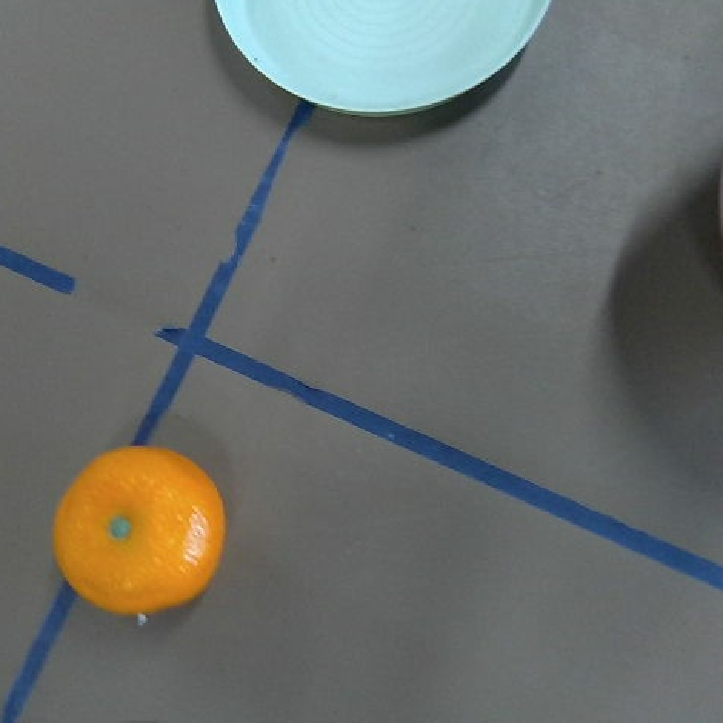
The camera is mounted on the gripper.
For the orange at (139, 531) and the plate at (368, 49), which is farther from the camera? It would be the plate.
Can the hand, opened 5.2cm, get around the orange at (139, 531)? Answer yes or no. No.
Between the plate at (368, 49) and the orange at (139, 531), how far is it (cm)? Estimated: 27.4cm.
